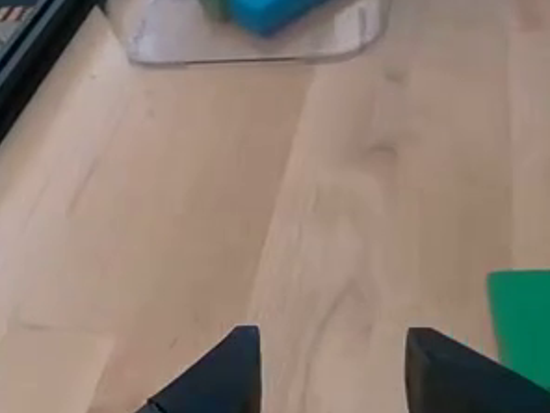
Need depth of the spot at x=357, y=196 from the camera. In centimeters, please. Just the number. 24.8
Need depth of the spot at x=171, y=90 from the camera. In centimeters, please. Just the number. 32.1
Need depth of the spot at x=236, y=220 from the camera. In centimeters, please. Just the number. 25.1
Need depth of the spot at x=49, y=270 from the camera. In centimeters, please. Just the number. 25.1
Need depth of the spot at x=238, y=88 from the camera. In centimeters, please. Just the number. 31.1
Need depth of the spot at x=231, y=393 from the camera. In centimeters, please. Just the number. 7.7
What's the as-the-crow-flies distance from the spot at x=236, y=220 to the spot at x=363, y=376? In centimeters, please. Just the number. 8.8
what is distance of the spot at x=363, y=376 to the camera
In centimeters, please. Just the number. 19.4
